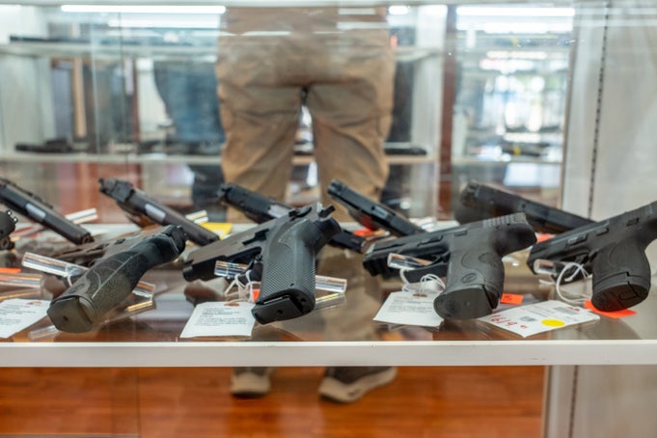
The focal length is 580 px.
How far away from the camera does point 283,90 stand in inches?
50.6

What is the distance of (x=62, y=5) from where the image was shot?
3.56 ft

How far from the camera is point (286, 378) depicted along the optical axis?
4.70ft

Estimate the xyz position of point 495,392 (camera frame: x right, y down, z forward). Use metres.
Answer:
(0.41, 0.43, 1.43)

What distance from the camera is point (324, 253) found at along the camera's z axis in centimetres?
98

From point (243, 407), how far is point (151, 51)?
1.11 meters

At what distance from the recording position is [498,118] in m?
1.95

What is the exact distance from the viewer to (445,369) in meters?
1.50

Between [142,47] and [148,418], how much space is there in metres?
1.08

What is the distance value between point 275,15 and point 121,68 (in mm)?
949

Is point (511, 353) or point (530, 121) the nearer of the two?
point (511, 353)

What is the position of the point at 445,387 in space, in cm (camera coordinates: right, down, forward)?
(29, 42, 144)

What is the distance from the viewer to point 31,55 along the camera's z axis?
1.88m

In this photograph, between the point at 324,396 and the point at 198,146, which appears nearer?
the point at 324,396

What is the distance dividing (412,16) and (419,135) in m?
0.48

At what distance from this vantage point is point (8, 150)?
1.77 metres

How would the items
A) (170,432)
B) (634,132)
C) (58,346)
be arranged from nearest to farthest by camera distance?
(58,346), (634,132), (170,432)

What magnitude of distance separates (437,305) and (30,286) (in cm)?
55

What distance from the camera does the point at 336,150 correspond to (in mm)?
1329

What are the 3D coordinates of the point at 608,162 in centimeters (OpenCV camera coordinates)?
(48, -10, 100)

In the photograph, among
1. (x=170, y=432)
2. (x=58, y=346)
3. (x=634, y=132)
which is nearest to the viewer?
(x=58, y=346)

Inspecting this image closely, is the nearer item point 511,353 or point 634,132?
point 511,353
